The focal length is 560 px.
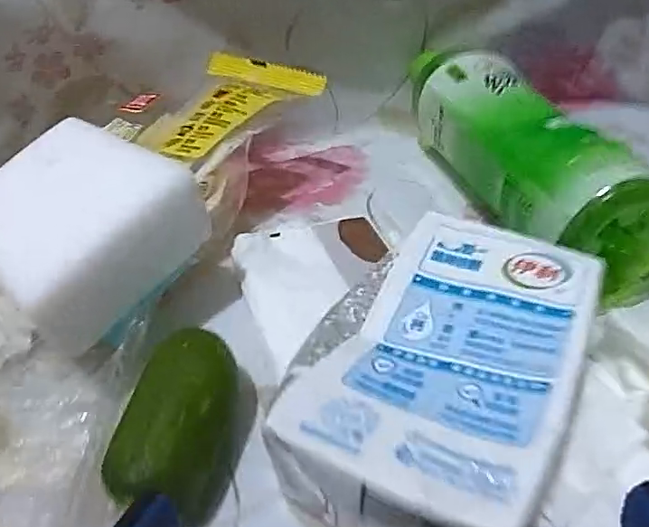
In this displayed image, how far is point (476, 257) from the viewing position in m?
0.177

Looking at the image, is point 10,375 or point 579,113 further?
point 579,113

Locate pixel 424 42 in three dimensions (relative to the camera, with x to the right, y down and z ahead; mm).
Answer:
(62, -151, 351)

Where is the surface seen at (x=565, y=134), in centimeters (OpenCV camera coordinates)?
(9.8, -5.7, 21.3)

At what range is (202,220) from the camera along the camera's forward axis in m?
0.190

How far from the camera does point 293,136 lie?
35.5cm

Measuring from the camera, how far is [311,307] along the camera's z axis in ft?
0.688

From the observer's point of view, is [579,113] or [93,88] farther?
[579,113]

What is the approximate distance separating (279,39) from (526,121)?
159 millimetres

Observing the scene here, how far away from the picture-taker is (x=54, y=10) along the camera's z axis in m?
0.245

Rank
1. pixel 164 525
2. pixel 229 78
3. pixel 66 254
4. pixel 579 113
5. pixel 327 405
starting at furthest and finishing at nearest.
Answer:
pixel 579 113 > pixel 229 78 > pixel 66 254 > pixel 327 405 > pixel 164 525

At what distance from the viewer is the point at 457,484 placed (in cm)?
11.5

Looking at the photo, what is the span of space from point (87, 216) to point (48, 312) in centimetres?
3.5

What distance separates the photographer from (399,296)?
0.553ft

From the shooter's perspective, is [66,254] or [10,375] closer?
[66,254]

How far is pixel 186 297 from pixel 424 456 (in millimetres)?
134

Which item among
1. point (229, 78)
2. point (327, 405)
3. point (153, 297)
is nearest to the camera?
point (327, 405)

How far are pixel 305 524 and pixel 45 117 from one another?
25.5 cm

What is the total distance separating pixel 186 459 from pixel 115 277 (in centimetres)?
6.1

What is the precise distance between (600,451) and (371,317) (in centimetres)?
9.0

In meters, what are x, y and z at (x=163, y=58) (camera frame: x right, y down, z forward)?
(-0.093, -0.117, 0.291)

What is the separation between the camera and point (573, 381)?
137 mm

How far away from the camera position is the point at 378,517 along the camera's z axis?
0.123 m
